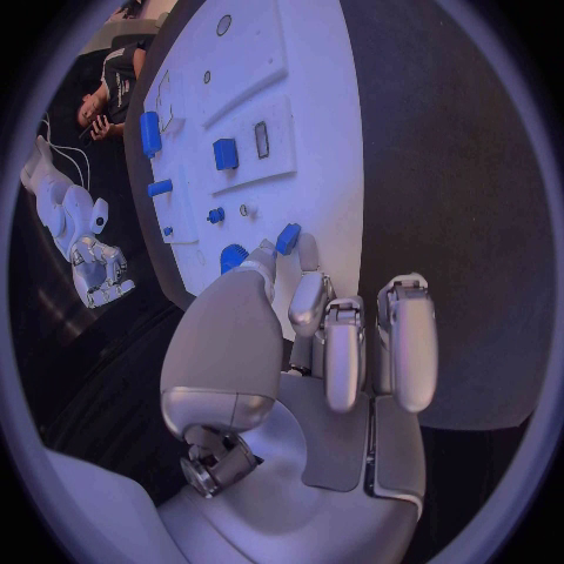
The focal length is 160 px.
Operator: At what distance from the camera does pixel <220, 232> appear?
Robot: about 20.1 centimetres
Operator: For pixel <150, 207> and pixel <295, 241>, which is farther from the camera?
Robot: pixel <150, 207>
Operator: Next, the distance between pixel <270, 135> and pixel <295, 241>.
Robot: about 7.6 centimetres
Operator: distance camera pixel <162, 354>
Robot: about 64.3 centimetres
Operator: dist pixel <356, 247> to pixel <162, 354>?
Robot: about 92.2 centimetres
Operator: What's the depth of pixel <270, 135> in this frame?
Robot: about 10.8 centimetres
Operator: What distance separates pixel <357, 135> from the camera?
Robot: about 8.7 centimetres
